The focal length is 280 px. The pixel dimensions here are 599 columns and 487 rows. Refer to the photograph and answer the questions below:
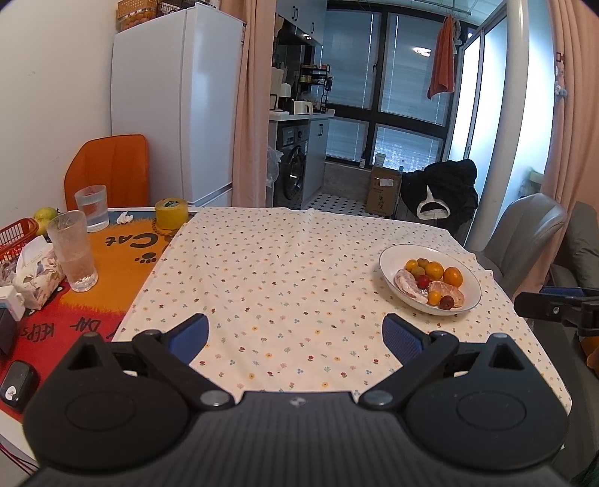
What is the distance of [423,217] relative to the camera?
51.64 inches

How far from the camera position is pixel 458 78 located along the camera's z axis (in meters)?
1.891

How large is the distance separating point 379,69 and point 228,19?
2.028 metres

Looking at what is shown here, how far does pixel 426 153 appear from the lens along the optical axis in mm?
2594

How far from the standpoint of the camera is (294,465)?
4.0cm

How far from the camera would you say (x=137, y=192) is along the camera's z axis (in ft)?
3.158

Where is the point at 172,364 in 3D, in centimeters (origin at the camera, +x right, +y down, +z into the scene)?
(-3.7, 3.4, 7.2)

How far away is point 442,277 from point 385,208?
2234 mm

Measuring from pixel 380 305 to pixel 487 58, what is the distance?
207.3 centimetres

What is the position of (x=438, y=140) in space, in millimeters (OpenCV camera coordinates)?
(1460, -1136, 2446)

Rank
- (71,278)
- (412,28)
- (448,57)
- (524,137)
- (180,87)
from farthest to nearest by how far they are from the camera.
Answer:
(412,28), (448,57), (524,137), (180,87), (71,278)

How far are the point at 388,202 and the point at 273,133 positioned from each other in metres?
1.391

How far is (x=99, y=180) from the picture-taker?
96.7cm

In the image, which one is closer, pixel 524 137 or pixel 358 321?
pixel 358 321

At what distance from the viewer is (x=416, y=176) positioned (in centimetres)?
132.4

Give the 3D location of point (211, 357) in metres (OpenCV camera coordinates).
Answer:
(-0.105, 0.131, 0.313)

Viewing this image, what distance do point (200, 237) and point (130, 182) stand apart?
69.1 cm

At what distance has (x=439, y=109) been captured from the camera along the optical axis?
230.1cm

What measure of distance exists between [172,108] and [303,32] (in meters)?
1.615

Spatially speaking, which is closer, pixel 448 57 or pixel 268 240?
pixel 268 240

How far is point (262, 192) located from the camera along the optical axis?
5.007ft

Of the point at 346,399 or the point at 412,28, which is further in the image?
the point at 412,28

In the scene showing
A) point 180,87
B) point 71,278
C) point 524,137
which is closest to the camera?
point 71,278
